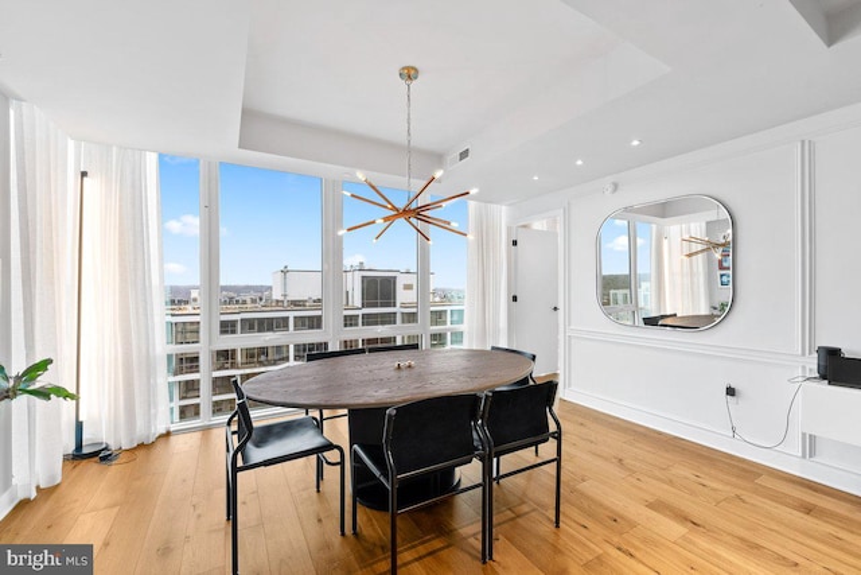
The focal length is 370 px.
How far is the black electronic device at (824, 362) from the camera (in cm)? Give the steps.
Endpoints: (825, 345), (825, 379)
Real size ≈ 21.7 cm
Size in the image = 379 - 345 = 34 px
Distance = focal length * real size / size in the image = 370 * 21.7 / 34 = 236.1 cm
